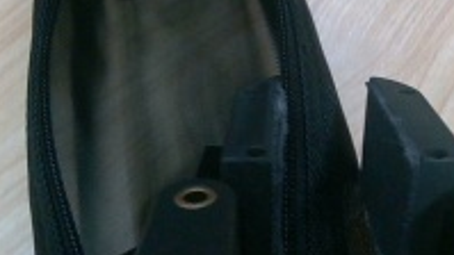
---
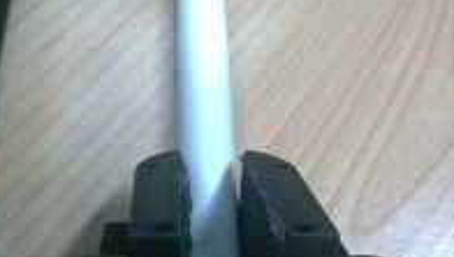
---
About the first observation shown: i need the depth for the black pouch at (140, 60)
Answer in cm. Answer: 19.7
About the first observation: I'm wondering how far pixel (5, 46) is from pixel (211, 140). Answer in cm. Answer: 9.7
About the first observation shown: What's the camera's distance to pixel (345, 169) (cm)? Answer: 10.0
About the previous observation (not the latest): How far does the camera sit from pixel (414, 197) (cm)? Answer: 7.4
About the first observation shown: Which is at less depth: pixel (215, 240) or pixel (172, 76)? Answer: pixel (215, 240)
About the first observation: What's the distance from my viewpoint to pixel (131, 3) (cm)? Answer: 20.6
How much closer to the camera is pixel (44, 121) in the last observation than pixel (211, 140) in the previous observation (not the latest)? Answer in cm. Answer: 6.2
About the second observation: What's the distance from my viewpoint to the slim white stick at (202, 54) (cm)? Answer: 11.1
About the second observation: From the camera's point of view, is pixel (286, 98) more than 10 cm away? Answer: yep
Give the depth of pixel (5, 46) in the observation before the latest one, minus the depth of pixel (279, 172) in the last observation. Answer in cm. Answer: 11.9
